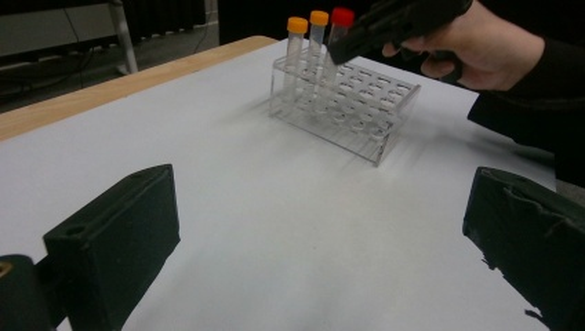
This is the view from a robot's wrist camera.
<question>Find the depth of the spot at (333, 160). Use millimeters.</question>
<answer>333</answer>
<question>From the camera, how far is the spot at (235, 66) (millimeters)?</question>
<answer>500</answer>
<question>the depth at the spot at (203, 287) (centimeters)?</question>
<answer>21</answer>
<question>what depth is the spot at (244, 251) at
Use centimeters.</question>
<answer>23</answer>
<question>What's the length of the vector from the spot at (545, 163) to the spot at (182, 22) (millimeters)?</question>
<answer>2467</answer>
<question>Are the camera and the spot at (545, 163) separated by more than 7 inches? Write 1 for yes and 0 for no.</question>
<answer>1</answer>
